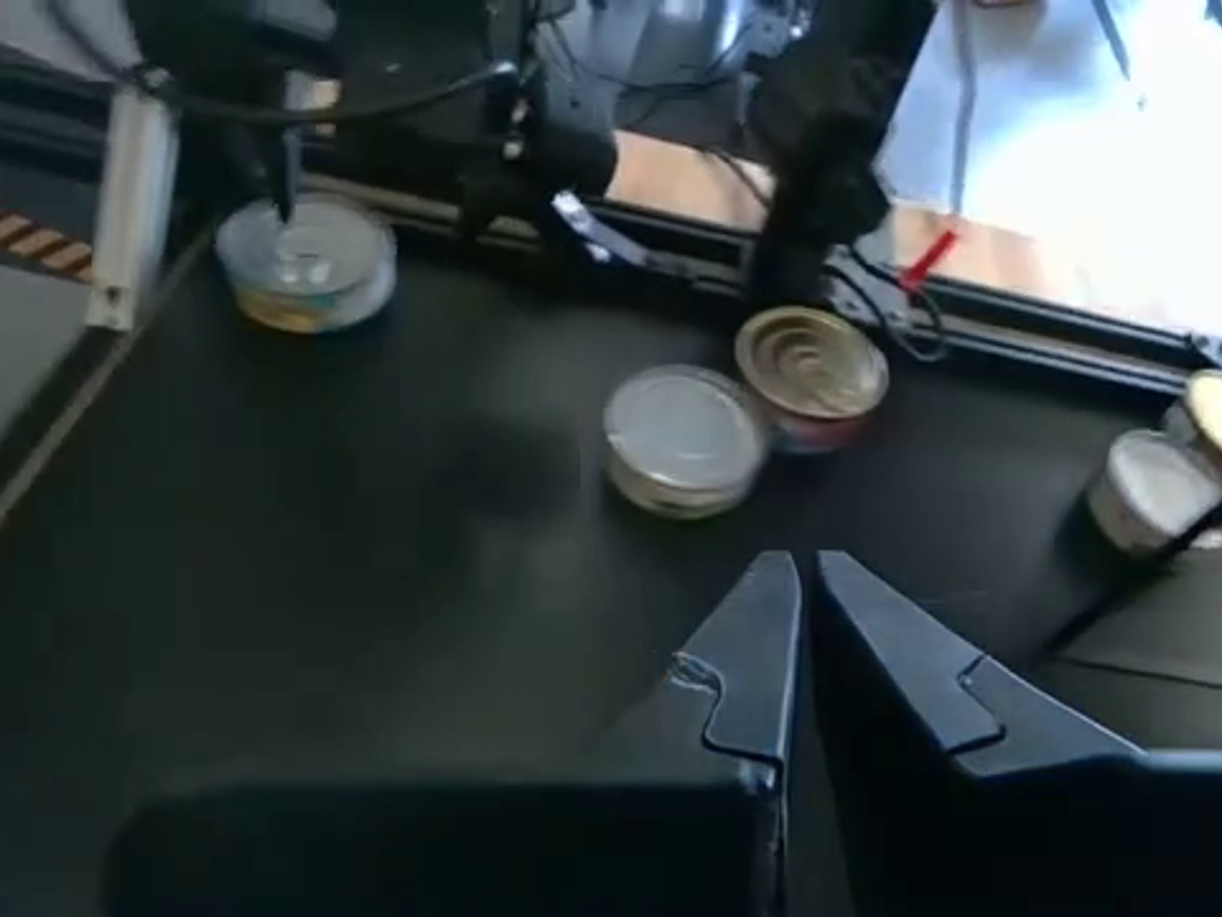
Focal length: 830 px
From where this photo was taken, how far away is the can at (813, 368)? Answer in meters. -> 0.487 meters.
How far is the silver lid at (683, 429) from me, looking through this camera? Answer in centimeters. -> 44.5 centimeters.
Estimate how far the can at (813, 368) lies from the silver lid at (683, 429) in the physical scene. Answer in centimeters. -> 9.3 centimeters.
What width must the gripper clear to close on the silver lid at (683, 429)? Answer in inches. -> 3.3 inches.
